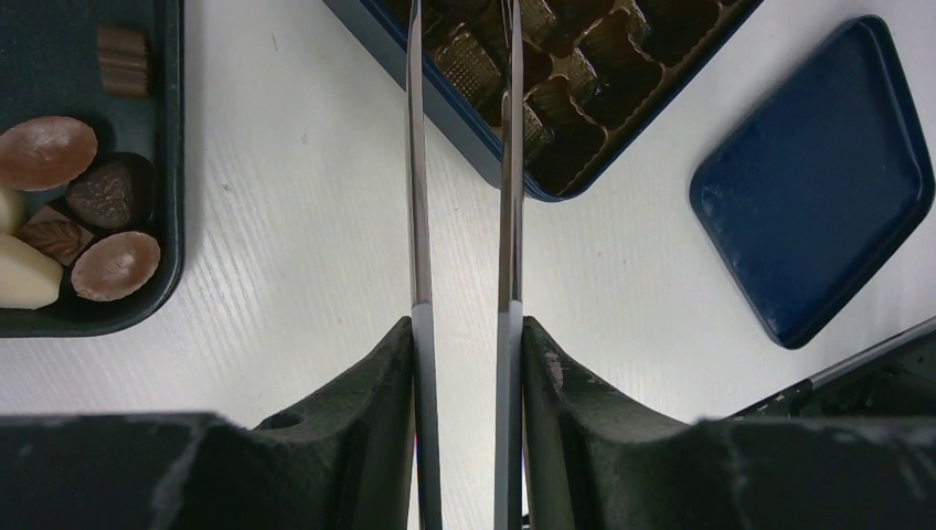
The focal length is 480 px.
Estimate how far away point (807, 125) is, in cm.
33.2
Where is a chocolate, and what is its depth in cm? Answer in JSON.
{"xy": [50, 144], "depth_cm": 18.4}
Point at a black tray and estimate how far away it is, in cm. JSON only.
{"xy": [50, 74], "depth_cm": 19.2}
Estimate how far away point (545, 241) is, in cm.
28.9
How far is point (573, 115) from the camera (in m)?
0.234
